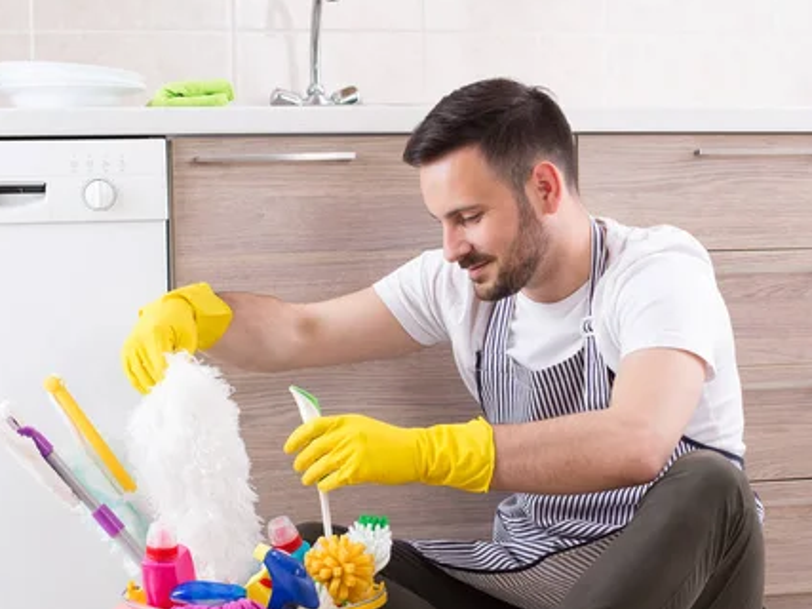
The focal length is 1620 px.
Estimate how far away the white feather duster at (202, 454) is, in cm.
188.7
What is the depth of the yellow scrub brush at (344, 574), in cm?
187.6
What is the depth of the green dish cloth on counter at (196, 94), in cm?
249.6
